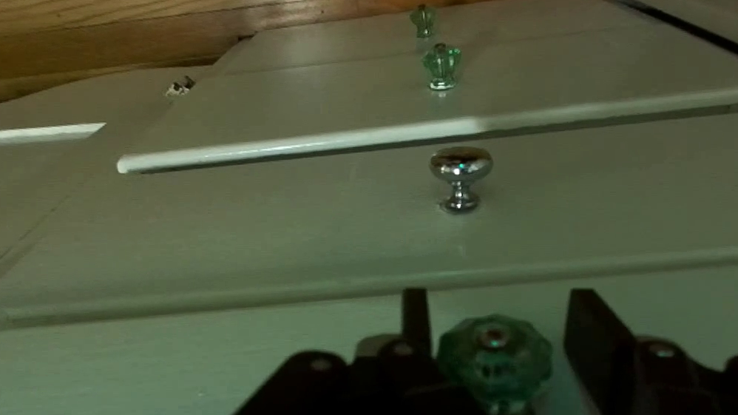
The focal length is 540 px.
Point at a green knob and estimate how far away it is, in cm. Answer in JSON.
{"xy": [495, 353], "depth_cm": 13.7}
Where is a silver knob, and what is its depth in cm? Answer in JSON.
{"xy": [461, 164], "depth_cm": 25.8}
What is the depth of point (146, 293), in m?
0.240
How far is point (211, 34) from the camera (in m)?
0.797
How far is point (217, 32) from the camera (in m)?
0.796
